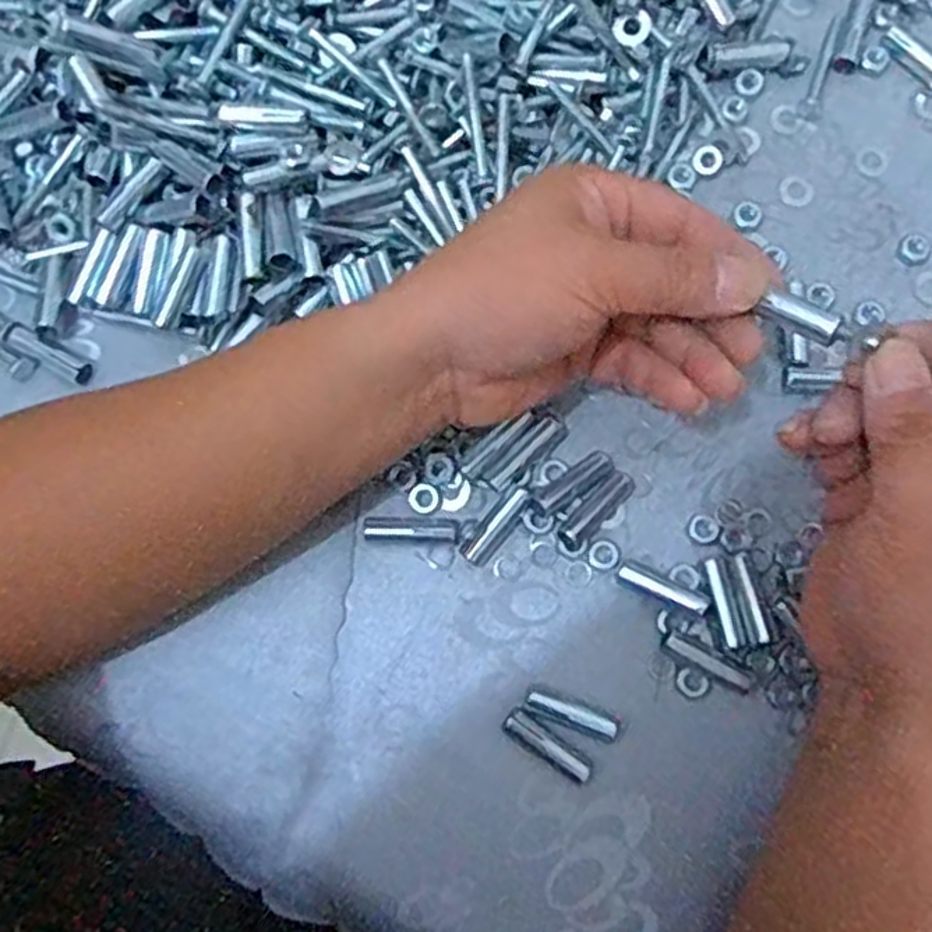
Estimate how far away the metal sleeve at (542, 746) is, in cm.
36.8
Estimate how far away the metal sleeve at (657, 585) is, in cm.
37.7
